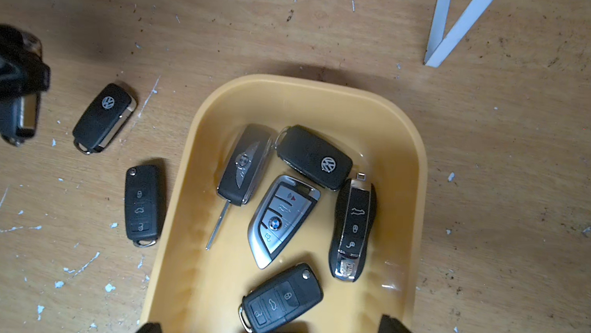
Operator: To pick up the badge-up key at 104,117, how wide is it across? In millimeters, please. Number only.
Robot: 36
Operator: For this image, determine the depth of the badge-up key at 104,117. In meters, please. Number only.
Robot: 0.254
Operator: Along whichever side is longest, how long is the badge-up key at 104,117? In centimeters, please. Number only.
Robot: 6.9
